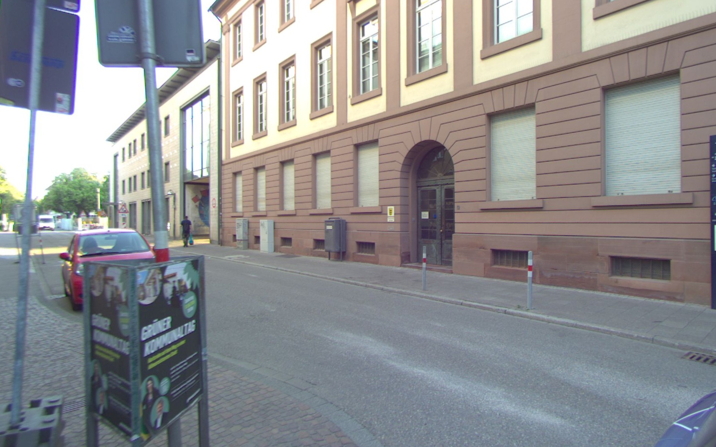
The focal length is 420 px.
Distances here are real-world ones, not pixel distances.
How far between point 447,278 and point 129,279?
7038 mm

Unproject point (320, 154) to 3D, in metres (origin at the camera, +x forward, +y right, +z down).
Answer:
(16.77, -1.52, -2.71)

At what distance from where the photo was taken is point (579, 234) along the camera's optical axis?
350 inches

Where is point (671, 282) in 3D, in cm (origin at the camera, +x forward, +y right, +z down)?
(766, 572, 103)

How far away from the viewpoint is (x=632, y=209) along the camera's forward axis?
26.8 feet

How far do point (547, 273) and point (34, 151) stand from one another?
30.7 feet

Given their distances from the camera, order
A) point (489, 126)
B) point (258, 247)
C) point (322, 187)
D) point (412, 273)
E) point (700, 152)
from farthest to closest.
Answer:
1. point (258, 247)
2. point (322, 187)
3. point (412, 273)
4. point (489, 126)
5. point (700, 152)

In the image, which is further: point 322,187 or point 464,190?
point 322,187

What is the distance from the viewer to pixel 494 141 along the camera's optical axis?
1068 centimetres

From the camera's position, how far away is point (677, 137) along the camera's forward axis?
7.77 m

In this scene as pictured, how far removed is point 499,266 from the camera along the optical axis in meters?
10.3

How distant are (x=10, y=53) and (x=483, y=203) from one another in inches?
384

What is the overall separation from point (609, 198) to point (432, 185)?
529 centimetres

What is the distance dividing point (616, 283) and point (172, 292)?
362 inches

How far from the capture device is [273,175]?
19402mm

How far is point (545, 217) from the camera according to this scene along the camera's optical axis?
9.38 metres

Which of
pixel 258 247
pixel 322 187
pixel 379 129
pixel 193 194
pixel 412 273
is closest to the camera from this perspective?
pixel 412 273

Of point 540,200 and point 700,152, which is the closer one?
point 700,152

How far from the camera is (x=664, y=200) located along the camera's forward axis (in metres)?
7.72

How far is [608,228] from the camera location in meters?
8.51

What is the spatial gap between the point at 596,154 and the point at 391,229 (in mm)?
6288

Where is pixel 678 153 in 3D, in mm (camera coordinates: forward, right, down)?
(7751, 5944, -1258)

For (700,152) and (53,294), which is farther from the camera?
(53,294)
